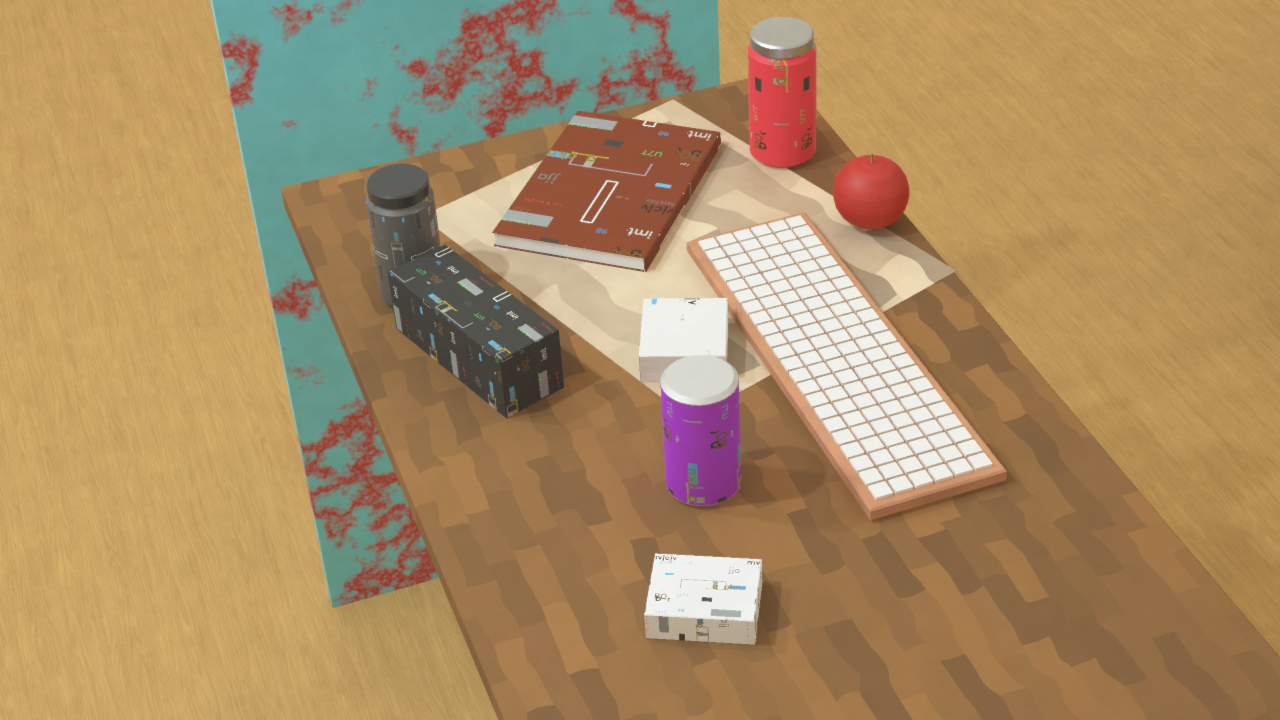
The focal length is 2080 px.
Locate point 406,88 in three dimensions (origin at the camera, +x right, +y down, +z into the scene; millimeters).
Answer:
(-279, -324, 2480)

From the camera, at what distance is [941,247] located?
3.533 metres

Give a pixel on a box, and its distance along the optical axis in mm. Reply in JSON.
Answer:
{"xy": [704, 599], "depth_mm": 1672}

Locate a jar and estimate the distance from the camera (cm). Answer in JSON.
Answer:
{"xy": [782, 92], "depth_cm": 214.4}

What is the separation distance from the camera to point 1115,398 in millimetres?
3200

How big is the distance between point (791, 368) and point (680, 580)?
0.302 meters

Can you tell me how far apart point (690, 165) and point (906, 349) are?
1.235ft

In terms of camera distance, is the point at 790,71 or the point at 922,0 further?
the point at 922,0

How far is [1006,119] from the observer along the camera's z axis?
12.598 ft

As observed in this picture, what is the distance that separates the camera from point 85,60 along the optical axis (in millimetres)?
4180

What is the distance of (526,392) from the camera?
1.906 m

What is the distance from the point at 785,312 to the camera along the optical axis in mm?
1982

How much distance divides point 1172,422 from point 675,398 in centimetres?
162.0

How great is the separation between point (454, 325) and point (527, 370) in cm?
8.1

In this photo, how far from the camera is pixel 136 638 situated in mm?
2897

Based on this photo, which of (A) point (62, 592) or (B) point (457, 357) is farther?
(A) point (62, 592)

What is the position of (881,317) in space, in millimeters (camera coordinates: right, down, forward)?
(230, -40, 1973)

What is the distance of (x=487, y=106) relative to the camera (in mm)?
2534

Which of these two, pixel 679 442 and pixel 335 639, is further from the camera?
pixel 335 639
